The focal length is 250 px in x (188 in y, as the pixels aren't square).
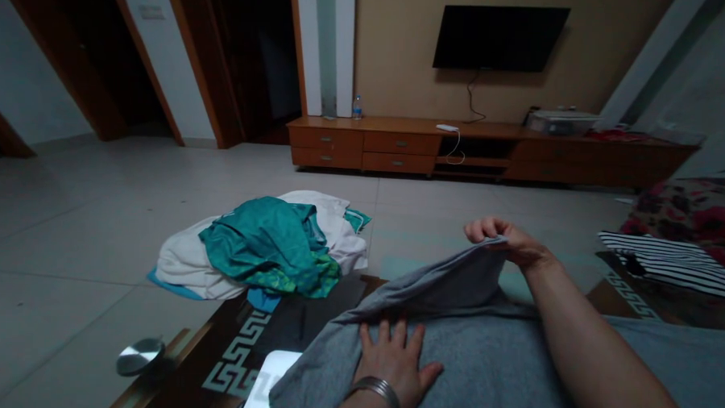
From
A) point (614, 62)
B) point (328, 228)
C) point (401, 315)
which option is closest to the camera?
point (401, 315)

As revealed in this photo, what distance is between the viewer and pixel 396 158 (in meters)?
1.721

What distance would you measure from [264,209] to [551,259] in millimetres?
536

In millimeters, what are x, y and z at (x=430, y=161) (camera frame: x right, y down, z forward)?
(476, -396, 1721)

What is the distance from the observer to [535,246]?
0.376 metres

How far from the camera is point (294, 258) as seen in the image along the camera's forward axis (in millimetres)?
502

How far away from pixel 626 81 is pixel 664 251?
5.988 feet

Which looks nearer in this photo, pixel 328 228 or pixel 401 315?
pixel 401 315

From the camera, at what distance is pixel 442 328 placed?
0.432 metres

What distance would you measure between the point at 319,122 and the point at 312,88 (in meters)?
0.332

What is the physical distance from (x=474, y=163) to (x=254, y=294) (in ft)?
5.466

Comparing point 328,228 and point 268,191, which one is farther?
point 268,191

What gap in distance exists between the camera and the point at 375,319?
1.435ft

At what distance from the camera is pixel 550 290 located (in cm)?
35.6

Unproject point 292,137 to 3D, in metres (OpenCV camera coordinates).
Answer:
(-0.495, -0.623, 1.721)

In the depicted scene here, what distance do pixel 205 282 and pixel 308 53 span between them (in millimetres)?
1923

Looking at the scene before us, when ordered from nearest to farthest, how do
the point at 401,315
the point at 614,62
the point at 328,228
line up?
1. the point at 401,315
2. the point at 328,228
3. the point at 614,62

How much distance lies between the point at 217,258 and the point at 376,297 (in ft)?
0.992

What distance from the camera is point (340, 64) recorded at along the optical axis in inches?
64.18

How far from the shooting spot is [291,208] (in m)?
0.584

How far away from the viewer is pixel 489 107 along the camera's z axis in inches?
70.70

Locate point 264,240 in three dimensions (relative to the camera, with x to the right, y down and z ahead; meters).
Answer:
(-0.193, 0.094, 0.513)

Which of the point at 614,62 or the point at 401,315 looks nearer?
the point at 401,315
